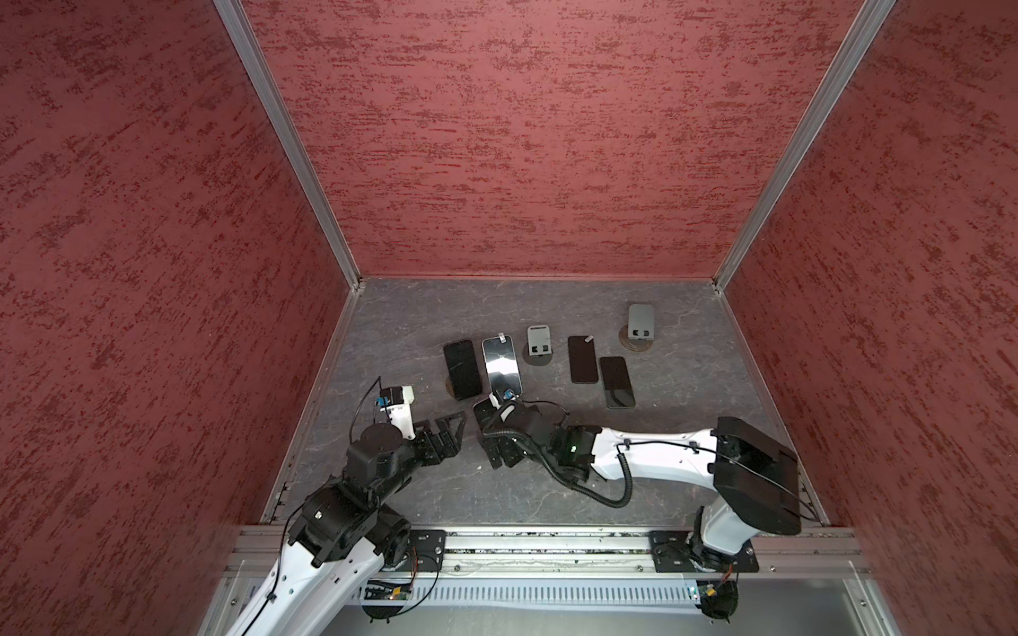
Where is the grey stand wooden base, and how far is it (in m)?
(637, 336), 1.027 m
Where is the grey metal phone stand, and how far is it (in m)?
(538, 351), 1.005 m
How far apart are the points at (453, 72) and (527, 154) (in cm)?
23.7
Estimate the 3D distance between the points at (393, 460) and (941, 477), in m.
0.859
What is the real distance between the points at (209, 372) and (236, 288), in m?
0.167
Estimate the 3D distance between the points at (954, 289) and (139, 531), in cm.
129.2
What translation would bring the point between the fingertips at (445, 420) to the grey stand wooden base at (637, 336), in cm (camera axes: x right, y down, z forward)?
45.7, -14.5, 28.8
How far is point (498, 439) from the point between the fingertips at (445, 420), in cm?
11.0
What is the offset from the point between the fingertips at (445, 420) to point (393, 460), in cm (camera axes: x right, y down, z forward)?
-3.5, 0.2, -19.6
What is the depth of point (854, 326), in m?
0.778
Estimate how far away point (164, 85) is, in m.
0.600
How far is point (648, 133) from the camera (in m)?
0.897
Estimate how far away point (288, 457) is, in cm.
92.3
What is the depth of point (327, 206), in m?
1.053
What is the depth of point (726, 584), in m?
0.737
